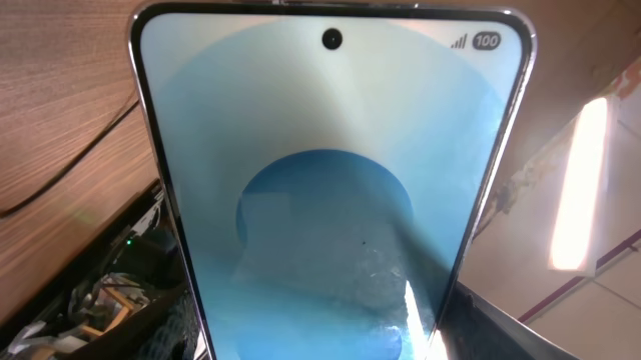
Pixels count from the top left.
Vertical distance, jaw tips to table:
18 cm
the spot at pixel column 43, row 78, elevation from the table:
0 cm
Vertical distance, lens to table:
14 cm
